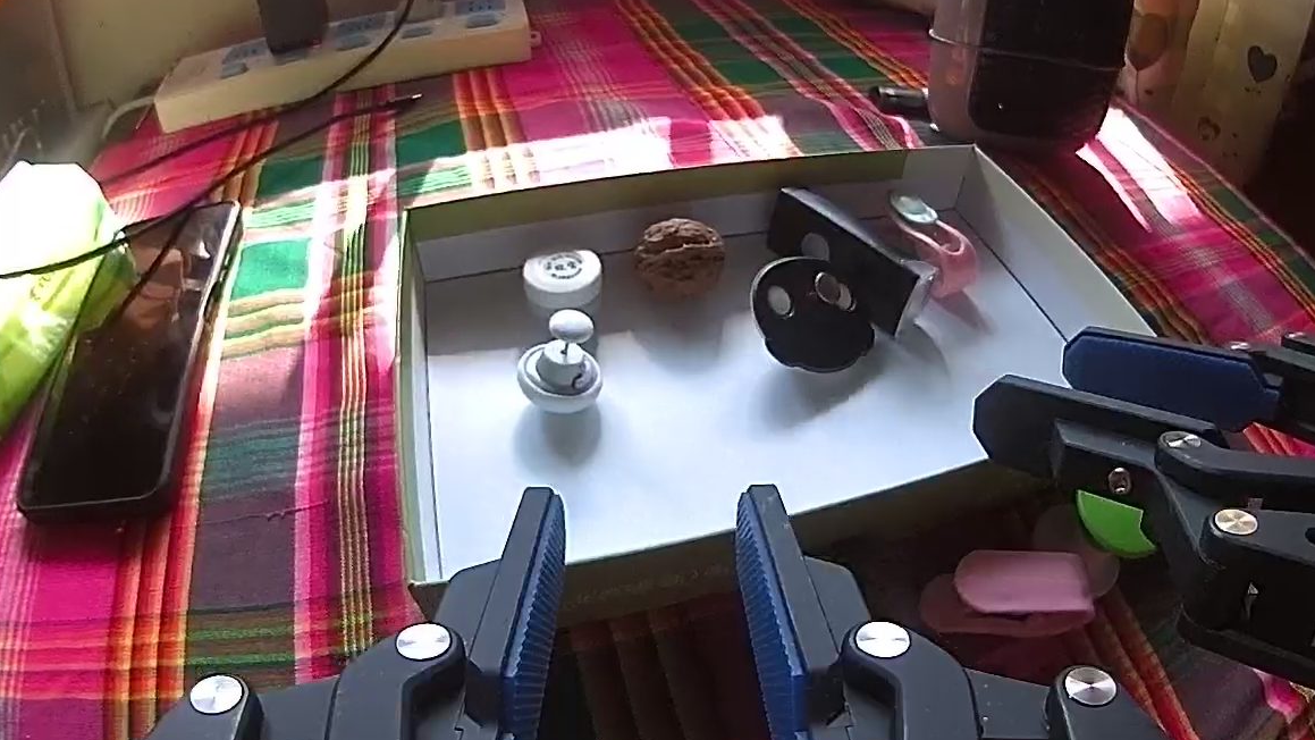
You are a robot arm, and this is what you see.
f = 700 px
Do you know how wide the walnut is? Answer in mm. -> 32
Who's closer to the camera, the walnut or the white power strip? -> walnut
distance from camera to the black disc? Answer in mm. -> 226
